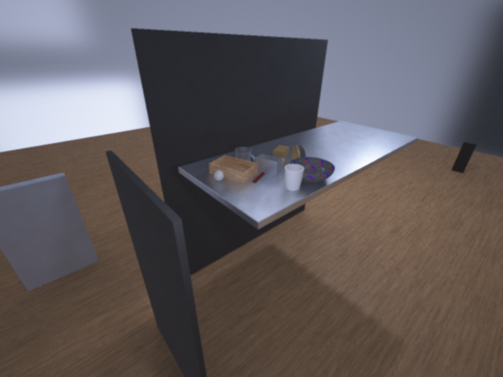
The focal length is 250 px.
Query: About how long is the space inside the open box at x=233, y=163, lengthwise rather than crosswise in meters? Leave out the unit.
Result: 0.162
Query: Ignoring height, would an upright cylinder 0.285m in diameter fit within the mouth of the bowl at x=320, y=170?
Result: no
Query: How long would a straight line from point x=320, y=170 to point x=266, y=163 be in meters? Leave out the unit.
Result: 0.236
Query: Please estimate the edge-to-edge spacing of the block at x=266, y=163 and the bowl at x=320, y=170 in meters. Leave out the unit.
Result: 0.034
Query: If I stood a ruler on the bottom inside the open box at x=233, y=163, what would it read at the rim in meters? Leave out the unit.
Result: 0.040
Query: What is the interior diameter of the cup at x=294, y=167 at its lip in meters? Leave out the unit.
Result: 0.060
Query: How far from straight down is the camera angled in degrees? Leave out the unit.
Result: 61
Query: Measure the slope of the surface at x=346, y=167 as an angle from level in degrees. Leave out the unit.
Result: 0
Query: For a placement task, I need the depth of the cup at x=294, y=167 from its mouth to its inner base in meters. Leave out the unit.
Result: 0.078
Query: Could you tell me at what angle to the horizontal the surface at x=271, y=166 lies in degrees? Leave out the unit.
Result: 90
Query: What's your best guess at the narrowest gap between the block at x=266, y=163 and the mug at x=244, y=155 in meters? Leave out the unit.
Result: 0.014
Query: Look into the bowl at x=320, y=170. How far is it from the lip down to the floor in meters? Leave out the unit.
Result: 0.047
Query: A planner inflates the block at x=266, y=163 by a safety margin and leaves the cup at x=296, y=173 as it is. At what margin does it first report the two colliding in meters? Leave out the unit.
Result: 0.071
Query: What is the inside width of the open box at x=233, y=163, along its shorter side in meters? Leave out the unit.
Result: 0.102
